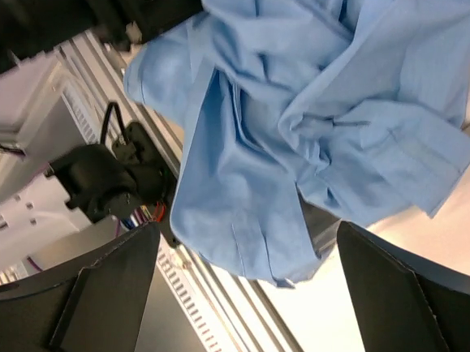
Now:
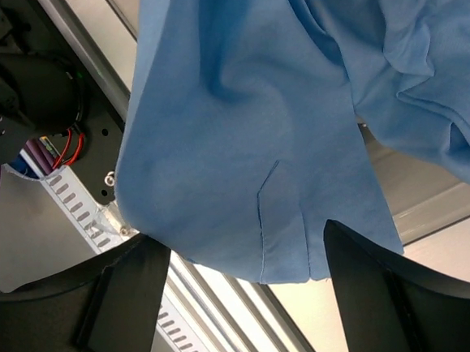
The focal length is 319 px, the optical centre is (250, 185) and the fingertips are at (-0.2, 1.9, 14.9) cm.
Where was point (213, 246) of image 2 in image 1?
[214, 251]
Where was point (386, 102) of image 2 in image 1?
[310, 179]
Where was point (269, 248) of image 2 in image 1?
[243, 254]
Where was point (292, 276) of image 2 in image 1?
[261, 273]
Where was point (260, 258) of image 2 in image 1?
[239, 258]
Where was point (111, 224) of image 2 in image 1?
[177, 261]
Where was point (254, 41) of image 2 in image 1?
[230, 157]
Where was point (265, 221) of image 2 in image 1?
[237, 237]
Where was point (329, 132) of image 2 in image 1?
[280, 195]
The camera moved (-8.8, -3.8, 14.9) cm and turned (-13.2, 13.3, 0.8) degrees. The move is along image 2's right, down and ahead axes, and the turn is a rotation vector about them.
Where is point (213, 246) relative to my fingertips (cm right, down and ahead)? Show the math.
Match in image 1: (214, 251)
Lens distortion: small
With the camera's turn undone = (214, 251) rotated by (13.2, -13.3, -0.8) degrees = (137, 179)
Shift in x = 137 − 213 = -76 px
Pixels from centre = 137 − 250 = -113 px
Depth = (focal length × move right − pixels from centre × move ahead) ÷ shift = (319 × (-8.8) − (-113) × 14.9) ÷ (-76) = (-2807.2 − (-1683.7)) ÷ (-76) = -1123.5 ÷ (-76) = 14.8 cm
Right of the camera = (x − centre x) × depth ÷ focal length = (213 − 250) × 14.8 ÷ 319 = -1.7 cm
Down from the camera = (y − centre y) × depth ÷ focal length = (246 − 185) × 14.8 ÷ 319 = 2.8 cm
From the fingertips = (right, down, depth) − fingertips = (-1.7, 2.8, 14.8) − (-0.2, 1.9, 14.9) = (-1.5, 0.9, -0.1) cm
Is that point where the fingertips would close? yes
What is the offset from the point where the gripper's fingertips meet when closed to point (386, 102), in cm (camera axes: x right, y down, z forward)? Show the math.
Match in image 1: (310, 179)
Lens distortion: small
With the camera's turn undone = (310, 179) rotated by (13.2, -13.3, -0.8) degrees = (235, 104)
Shift in x = 235 − 386 = -151 px
Pixels from centre = 235 − 250 = -15 px
Depth = (focal length × move right − pixels from centre × move ahead) ÷ shift = (319 × (-8.8) − (-15) × 14.9) ÷ (-151) = (-2807.2 − (-223.5)) ÷ (-151) = -2583.7 ÷ (-151) = 17.1 cm
Right of the camera = (x − centre x) × depth ÷ focal length = (386 − 250) × 17.1 ÷ 319 = 7.3 cm
Down from the camera = (y − centre y) × depth ÷ focal length = (102 − 185) × 17.1 ÷ 319 = -4.4 cm
From the fingertips = (right, down, depth) − fingertips = (7.3, -4.4, 17.1) − (-0.2, 1.9, 14.9) = (7.5, -6.3, 2.2) cm
Is that point where the fingertips would close? no
